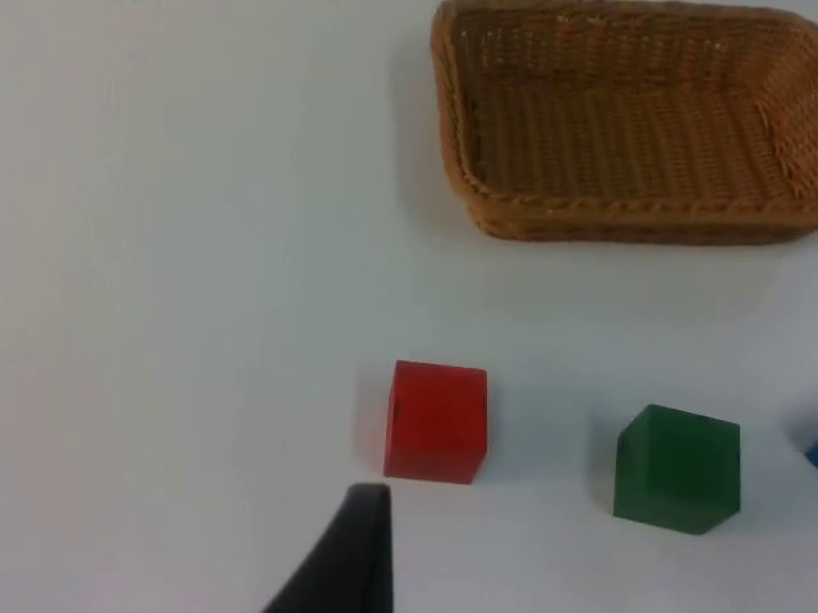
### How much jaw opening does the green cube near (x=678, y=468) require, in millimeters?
Something like 68 mm.

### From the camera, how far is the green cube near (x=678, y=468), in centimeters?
Somewhere near 40.5 cm.

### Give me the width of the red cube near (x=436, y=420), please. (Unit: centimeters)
roughly 5.2 cm

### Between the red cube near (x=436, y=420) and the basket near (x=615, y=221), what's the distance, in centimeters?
Close to 17.0 cm.

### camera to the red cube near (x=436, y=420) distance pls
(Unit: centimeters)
Estimated at 40.1 cm.

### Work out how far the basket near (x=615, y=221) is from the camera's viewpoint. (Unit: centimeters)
It's 47.0 cm away.

